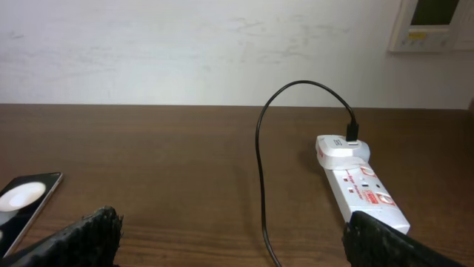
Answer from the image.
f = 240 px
**Question:** which way to nudge the arm for the phone, left or right
**Answer:** Left.

**Question:** Would the hand remain short of the phone following a 6in forward move along its axis?
**Answer:** Yep.

